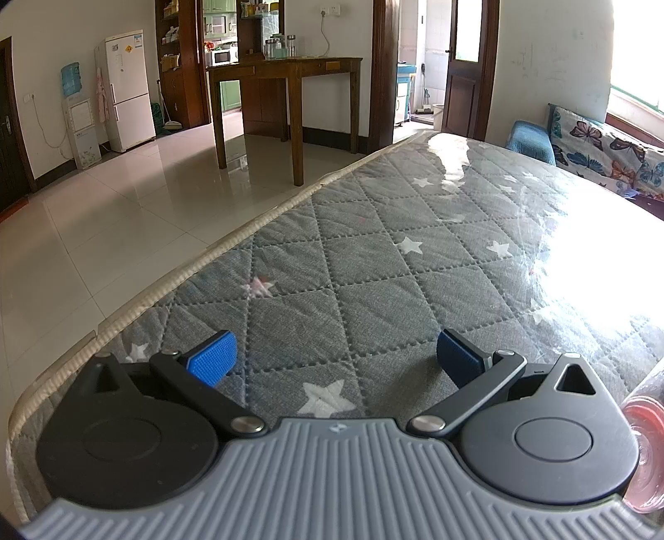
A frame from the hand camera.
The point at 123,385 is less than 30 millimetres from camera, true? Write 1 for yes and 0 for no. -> 0
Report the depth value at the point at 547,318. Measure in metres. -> About 0.180 metres.
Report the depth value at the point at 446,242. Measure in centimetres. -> About 25.1 centimetres.
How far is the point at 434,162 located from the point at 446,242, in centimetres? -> About 20.6 centimetres.
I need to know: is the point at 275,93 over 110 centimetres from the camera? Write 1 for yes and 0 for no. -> 1
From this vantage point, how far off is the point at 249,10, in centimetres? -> About 232.7 centimetres.
